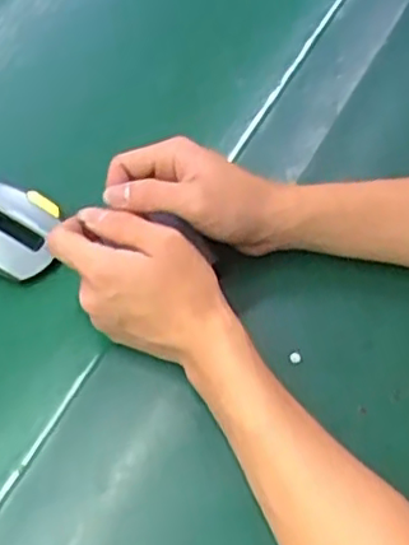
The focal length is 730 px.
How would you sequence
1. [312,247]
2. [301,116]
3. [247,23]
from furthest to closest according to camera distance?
[247,23]
[301,116]
[312,247]

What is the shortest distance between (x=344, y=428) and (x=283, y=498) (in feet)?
0.26

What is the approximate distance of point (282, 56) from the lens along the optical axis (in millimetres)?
1187

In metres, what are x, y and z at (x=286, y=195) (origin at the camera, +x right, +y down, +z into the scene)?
(0.052, -0.049, 0.468)

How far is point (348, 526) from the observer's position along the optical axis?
0.39 metres

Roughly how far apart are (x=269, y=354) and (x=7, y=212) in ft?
0.69

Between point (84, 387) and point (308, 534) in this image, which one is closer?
point (308, 534)

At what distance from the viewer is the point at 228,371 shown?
435mm

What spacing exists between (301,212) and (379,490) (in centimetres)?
17.9

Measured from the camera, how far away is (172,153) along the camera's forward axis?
18.82 inches

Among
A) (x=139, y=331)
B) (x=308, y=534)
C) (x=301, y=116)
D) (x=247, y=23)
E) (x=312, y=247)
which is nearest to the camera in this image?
(x=308, y=534)

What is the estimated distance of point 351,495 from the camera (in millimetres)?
399

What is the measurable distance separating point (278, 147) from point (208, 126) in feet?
1.95

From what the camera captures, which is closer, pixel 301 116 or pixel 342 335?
pixel 342 335

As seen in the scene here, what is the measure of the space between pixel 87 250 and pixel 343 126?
0.811 feet

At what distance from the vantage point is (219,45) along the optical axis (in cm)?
108.7

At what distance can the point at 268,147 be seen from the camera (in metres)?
0.56

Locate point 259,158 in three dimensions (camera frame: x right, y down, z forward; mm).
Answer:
(42, -87, 559)

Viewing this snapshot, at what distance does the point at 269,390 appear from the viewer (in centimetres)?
43.3

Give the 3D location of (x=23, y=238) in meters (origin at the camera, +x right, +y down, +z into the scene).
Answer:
(-0.125, -0.023, 0.513)

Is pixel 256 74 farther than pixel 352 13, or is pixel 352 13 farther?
pixel 256 74

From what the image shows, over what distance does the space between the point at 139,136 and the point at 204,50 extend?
0.16 meters

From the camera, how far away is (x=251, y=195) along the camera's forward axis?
46.5cm
